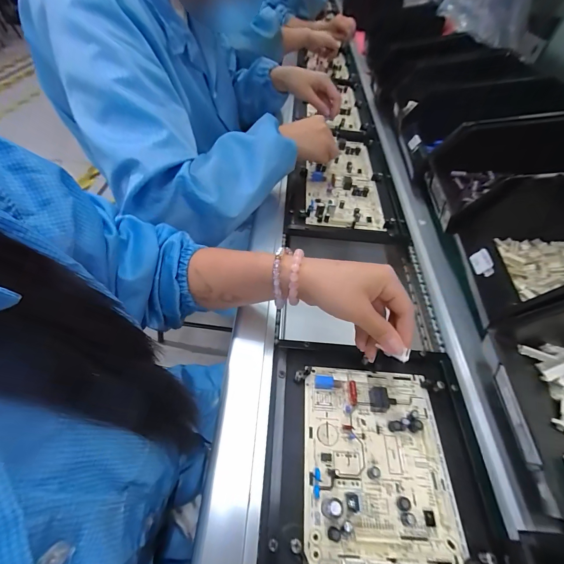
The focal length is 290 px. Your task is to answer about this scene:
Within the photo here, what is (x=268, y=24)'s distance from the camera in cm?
69.8

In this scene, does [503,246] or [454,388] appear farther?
[503,246]

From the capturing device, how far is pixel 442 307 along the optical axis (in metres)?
0.375

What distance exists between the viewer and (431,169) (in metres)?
0.497

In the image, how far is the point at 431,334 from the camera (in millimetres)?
366

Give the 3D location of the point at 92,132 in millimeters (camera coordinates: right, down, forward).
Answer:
(-225, -178, 346)

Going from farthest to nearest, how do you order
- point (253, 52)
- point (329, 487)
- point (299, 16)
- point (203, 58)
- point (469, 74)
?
1. point (299, 16)
2. point (253, 52)
3. point (469, 74)
4. point (203, 58)
5. point (329, 487)

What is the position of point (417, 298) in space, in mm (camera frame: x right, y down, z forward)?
(189, 23, 406)

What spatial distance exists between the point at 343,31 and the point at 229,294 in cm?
111.2

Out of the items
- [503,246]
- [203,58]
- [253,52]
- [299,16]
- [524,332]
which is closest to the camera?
[524,332]

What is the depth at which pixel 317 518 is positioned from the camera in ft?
0.781

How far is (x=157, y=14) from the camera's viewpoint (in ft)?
1.301

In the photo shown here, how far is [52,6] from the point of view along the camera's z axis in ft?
1.023

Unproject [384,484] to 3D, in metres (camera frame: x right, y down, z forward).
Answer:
(0.090, 0.178, 0.255)

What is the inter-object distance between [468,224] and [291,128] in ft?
0.970

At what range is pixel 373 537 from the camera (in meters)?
0.230

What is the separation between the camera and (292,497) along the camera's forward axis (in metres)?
0.247

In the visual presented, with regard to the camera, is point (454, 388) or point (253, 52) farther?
point (253, 52)

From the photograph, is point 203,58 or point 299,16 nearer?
point 203,58

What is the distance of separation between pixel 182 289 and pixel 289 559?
0.806ft

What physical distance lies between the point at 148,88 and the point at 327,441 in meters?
0.442

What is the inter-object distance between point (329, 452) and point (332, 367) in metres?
0.081

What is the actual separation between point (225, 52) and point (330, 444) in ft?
2.457
